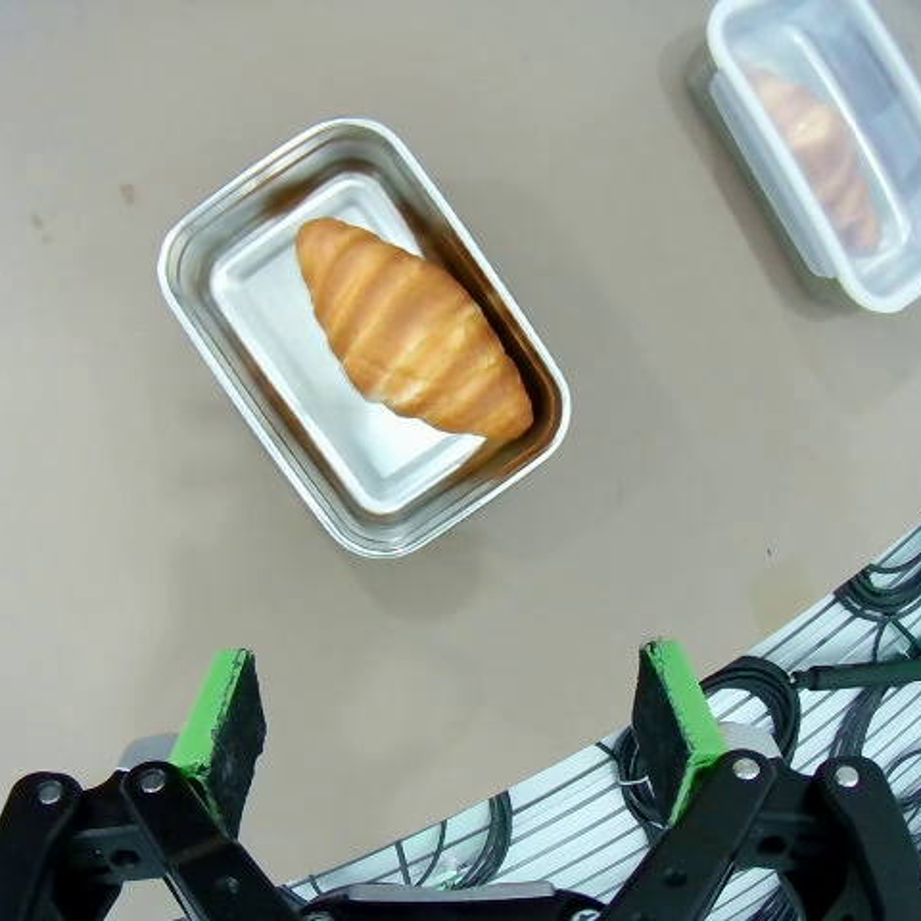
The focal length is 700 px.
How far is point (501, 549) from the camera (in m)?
0.38
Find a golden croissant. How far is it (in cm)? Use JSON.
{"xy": [411, 336], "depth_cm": 31.0}
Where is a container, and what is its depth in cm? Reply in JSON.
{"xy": [384, 480], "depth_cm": 36.5}
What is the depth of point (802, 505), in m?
0.38
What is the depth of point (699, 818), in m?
0.08
